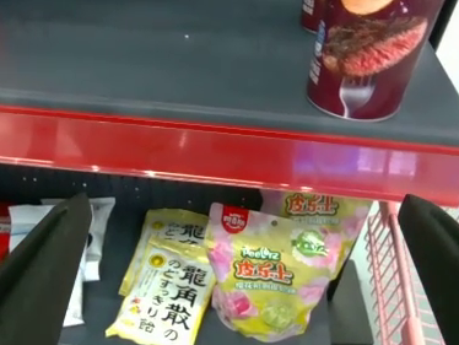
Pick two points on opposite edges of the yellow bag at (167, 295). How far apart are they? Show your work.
Physical size ≈ 11.8 cm
Endpoints: (134, 284), (205, 308)
Size in pixels = sqrt((205 - 134)^2 + (308 - 284)^2) = 75 px
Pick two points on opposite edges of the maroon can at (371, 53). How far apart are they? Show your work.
Physical size ≈ 6.1 cm
Endpoints: (315, 42), (415, 63)
Size in pixels = sqrt((415 - 315)^2 + (63 - 42)^2) = 102 px
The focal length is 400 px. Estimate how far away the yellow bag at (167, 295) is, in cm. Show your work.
Distance = focal length * physical size / size in pixels = 400 * 11.8 / 75 = 62.9 cm
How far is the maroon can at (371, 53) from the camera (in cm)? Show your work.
Distance = focal length * physical size / size in pixels = 400 * 6.1 / 102 = 23.9 cm
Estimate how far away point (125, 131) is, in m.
0.272
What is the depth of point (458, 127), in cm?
26.0
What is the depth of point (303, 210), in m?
0.619
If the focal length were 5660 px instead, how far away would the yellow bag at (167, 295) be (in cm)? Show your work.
Distance = focal length * physical size / size in pixels = 5660 * 11.8 / 75 = 890.5 cm
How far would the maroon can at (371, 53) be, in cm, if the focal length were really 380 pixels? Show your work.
Distance = focal length * physical size / size in pixels = 380 * 6.1 / 102 = 22.7 cm
